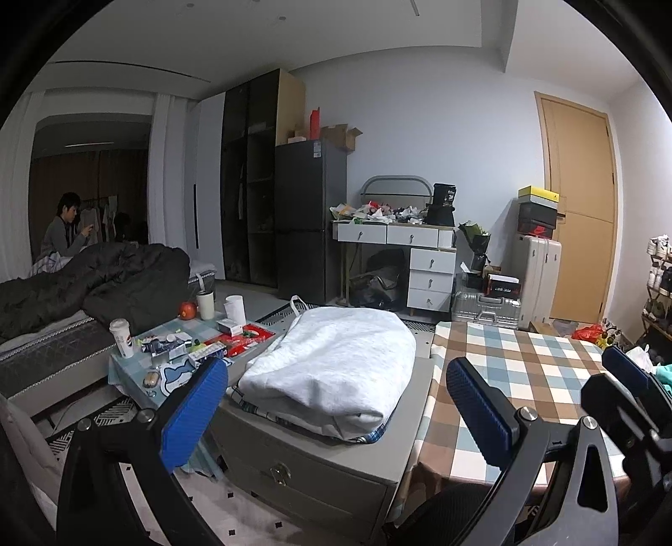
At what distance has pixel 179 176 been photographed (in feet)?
6.722

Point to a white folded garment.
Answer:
(336,370)

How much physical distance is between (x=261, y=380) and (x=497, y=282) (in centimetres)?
148.3

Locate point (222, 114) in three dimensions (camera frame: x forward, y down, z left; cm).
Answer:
(188.5, -161.1, 108.2)

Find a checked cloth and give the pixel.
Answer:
(517, 370)

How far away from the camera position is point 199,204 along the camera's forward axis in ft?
7.078

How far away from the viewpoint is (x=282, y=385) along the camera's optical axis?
275mm

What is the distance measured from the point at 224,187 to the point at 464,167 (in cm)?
206.8

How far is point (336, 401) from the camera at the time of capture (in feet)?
0.854

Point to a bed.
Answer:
(51,349)

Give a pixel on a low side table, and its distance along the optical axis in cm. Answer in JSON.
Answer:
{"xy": [126, 370], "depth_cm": 51.5}

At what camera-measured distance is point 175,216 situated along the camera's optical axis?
6.899ft

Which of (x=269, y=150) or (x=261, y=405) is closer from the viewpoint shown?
(x=261, y=405)

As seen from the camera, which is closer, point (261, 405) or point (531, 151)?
point (261, 405)

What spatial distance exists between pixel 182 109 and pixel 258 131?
41.02 inches

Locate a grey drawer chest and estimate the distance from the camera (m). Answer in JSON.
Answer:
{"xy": [303, 458], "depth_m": 0.293}

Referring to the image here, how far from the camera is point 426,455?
1.034ft

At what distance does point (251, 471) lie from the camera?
377mm

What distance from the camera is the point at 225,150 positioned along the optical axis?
2.002m

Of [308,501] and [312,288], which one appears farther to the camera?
[312,288]

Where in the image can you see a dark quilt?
[105, 277]

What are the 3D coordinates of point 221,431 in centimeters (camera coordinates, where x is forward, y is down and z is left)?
(37.4, 26.1, 20.6)

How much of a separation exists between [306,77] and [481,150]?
5.880ft
